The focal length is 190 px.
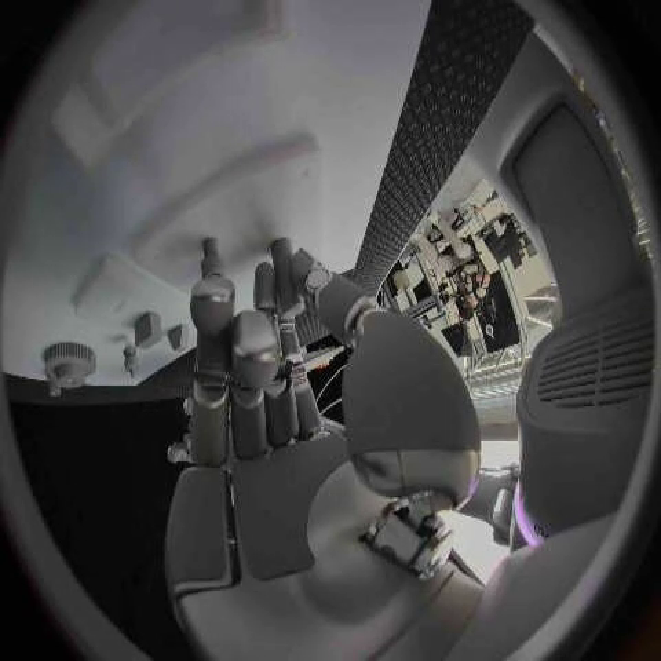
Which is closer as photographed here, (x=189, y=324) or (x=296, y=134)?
(x=296, y=134)

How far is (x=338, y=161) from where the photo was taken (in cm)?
9.0

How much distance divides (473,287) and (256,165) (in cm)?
297.9

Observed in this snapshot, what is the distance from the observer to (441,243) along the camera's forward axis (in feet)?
6.71

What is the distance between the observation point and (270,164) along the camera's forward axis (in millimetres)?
74

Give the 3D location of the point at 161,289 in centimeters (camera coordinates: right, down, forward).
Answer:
(-11.6, -2.3, 9.9)

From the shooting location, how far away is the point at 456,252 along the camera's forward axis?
1.85m

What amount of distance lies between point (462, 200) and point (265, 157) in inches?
107.58

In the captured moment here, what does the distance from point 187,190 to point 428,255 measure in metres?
2.65

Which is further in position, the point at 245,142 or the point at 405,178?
the point at 405,178

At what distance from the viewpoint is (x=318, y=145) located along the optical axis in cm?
7.7

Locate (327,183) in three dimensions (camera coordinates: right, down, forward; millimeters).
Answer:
(1, -73, 101)

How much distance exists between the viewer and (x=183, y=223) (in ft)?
0.24

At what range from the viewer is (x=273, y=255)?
118 mm

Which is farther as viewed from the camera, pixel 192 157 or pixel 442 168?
pixel 442 168

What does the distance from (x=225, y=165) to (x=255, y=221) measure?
0.118 ft

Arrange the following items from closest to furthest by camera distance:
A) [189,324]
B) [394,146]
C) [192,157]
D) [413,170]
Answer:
[192,157], [394,146], [413,170], [189,324]

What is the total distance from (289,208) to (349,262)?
0.12 metres

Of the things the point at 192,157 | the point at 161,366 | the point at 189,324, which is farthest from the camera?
the point at 161,366

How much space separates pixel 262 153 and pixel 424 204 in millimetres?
182

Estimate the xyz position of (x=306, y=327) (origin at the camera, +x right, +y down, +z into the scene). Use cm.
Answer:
(-4.2, -0.6, 40.2)

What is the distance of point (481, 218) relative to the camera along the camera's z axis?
5.710 feet

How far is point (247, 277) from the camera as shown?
0.14 metres
